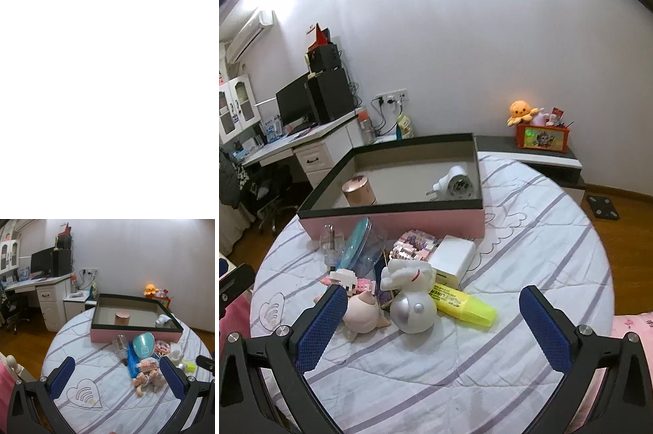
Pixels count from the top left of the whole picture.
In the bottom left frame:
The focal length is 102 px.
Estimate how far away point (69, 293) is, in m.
1.267
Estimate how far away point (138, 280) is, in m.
1.331
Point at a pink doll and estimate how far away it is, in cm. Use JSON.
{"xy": [147, 378], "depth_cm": 17.1}
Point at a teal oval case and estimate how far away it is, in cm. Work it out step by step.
Position in the image: (143, 345)
Endpoints: (133, 349), (154, 342)
Size in the image = sqrt((154 - 133)**2 + (349 - 342)**2) = 22 px
True size ~ 5.2 cm
Distance = focal length * true size / size in the image = 102 * 5.2 / 22 = 24.1 cm
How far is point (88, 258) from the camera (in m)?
1.160
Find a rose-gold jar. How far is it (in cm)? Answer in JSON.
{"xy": [122, 317], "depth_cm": 29.0}
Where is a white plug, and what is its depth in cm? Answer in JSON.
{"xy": [163, 320], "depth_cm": 32.7}
